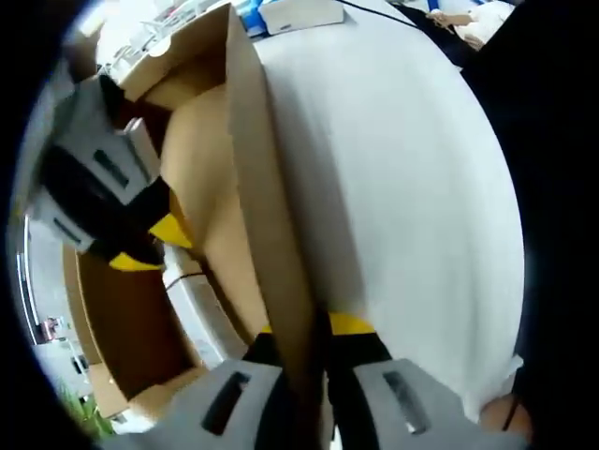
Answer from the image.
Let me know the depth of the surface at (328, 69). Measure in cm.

Roughly 14.3 cm

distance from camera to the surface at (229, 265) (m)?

Roughly 0.133 m

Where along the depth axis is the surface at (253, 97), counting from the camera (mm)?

Roughly 95 mm

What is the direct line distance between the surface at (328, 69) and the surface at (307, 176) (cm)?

Roughly 11.5 cm

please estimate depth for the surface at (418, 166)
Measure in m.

Roughly 0.125 m

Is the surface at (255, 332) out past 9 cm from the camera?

Yep

